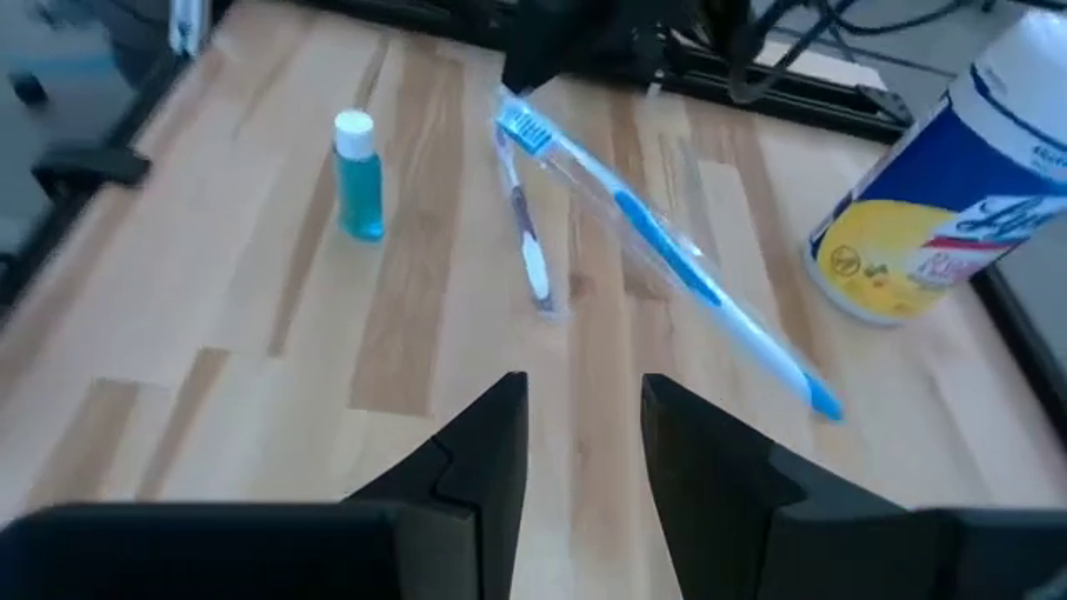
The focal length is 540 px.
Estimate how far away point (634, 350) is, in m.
0.38
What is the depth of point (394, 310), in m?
0.35
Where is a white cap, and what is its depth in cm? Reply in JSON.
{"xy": [354, 124], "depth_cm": 31.7}
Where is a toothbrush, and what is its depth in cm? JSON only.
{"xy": [527, 127], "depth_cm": 23.5}
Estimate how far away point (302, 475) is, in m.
0.28
